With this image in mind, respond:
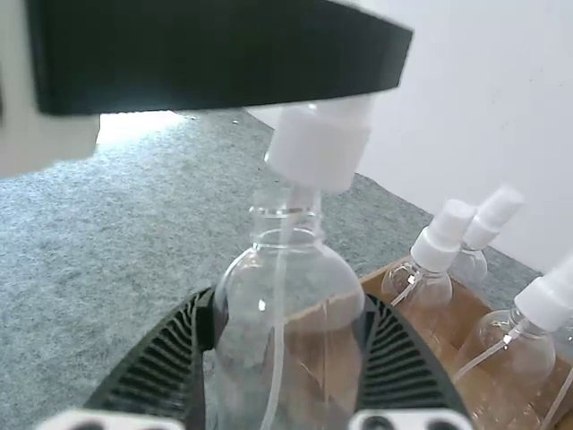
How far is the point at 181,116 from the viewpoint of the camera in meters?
0.631

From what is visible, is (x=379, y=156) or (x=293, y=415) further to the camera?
(x=379, y=156)

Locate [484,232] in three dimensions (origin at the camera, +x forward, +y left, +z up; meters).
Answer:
(0.257, -0.120, -0.011)

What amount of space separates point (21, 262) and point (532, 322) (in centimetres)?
35.6

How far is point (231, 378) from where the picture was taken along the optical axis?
0.120 m

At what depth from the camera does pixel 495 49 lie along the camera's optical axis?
414mm

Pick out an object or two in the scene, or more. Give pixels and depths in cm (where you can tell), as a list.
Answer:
- cap [315,148]: 9.7 cm
- clear bottle [285,332]

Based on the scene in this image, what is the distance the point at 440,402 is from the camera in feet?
0.262

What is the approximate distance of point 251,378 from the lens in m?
0.118

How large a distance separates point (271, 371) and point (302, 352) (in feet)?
0.035

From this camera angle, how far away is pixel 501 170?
44.4cm

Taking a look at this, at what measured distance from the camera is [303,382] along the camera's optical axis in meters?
0.117

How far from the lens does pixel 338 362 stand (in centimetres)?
11.6

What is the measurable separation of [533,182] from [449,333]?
200 millimetres

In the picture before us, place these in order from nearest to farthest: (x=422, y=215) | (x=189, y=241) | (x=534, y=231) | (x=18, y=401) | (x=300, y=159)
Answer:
(x=300, y=159) < (x=18, y=401) < (x=189, y=241) < (x=534, y=231) < (x=422, y=215)

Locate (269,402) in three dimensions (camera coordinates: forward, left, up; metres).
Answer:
(0.120, 0.007, -0.055)

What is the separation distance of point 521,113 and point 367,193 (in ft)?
0.657

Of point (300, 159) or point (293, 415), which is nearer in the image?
point (300, 159)
